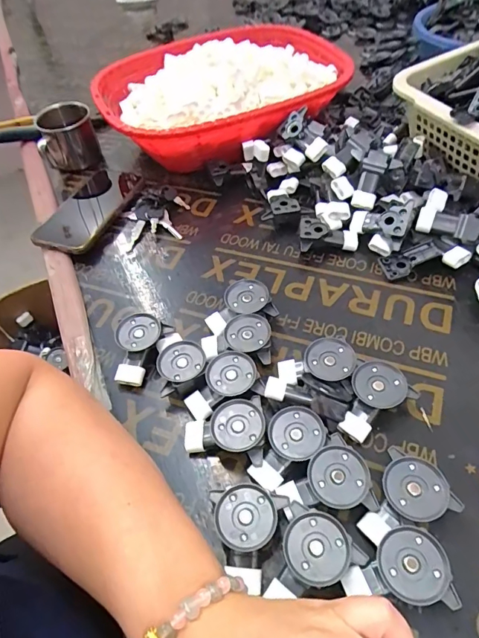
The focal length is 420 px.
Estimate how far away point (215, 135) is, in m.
0.590
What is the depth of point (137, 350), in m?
0.395
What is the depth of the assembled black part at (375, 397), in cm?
35.8
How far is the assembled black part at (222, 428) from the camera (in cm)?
34.7
